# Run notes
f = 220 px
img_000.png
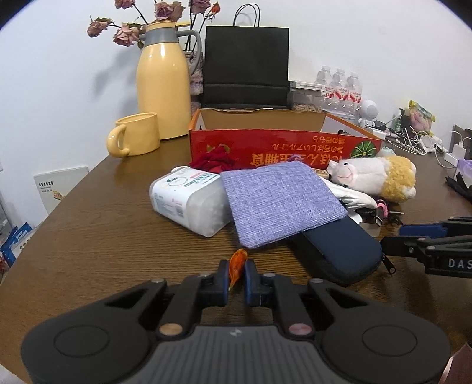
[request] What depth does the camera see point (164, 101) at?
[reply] 17.6 in
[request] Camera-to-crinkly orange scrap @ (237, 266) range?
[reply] 6.4 in
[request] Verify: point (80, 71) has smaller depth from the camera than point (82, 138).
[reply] yes
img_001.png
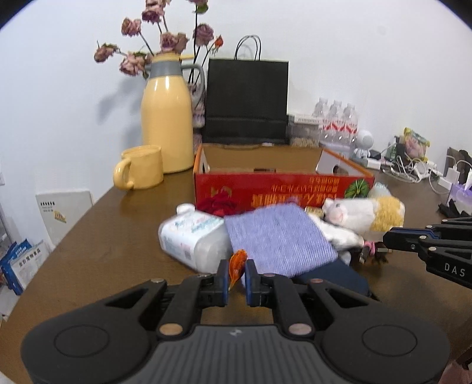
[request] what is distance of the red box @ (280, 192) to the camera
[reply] 13.5 in
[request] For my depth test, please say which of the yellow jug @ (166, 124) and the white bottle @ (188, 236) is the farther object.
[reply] the yellow jug
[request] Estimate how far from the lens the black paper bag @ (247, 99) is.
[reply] 24.2 in
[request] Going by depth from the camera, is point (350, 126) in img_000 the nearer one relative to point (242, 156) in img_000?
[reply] no
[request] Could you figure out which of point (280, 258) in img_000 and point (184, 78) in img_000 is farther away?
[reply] point (184, 78) in img_000
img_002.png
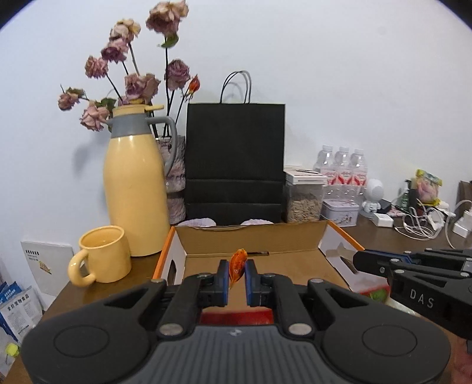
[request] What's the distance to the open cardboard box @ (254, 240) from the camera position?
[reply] 17.4 in
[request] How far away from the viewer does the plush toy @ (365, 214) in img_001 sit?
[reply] 10.2 in
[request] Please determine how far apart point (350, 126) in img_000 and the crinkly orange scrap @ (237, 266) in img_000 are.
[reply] 16.2 in
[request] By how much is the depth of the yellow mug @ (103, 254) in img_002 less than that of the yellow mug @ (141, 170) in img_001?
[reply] 4.3 in
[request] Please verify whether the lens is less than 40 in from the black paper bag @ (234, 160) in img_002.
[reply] yes
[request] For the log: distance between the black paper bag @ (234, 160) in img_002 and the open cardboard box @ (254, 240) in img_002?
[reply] 8.6 in
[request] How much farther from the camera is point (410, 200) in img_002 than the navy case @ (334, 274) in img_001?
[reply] 18.2 in
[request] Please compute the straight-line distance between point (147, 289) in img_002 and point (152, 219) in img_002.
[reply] 14.5 in
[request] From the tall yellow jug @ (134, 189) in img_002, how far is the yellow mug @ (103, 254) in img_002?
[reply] 5.5 in
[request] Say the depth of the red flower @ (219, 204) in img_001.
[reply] 11.5 in
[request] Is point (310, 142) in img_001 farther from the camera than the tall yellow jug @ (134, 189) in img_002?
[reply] yes
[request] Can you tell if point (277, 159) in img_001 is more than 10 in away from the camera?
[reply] yes
